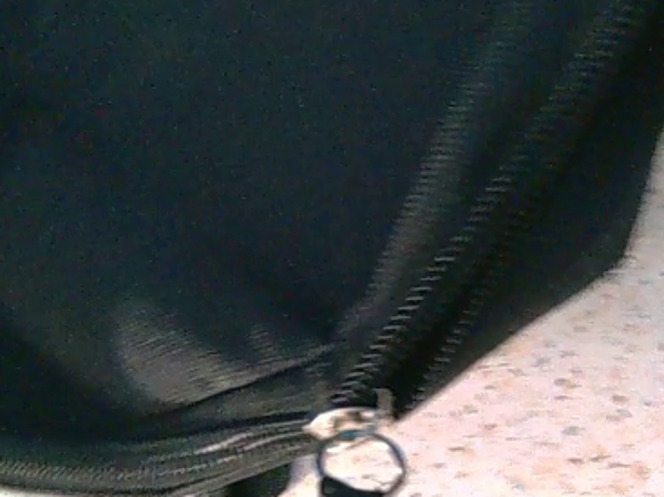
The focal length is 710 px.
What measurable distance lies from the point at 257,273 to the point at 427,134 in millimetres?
51

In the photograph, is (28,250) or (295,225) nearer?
(295,225)

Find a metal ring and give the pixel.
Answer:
[362, 461]

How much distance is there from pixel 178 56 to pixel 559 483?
160 millimetres

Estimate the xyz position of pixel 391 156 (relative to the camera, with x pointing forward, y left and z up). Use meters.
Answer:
(0.165, -0.014, 0.021)

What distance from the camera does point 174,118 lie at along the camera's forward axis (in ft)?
0.661

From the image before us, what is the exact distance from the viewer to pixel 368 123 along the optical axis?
170 millimetres

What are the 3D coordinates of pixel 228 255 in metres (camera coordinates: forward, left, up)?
(0.176, 0.025, -0.002)

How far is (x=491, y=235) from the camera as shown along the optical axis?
0.463 feet

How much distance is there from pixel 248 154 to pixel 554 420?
0.109m

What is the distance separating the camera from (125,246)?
0.616 ft

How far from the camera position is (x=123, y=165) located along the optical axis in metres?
0.203

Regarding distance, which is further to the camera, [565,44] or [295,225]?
[295,225]

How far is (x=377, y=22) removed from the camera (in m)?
0.175

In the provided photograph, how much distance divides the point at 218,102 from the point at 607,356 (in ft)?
0.412

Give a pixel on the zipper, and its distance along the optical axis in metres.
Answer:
(483, 215), 0.141 metres

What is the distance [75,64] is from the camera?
23.0 cm

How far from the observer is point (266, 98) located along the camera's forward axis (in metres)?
0.187

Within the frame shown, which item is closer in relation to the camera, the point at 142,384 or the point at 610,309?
the point at 142,384
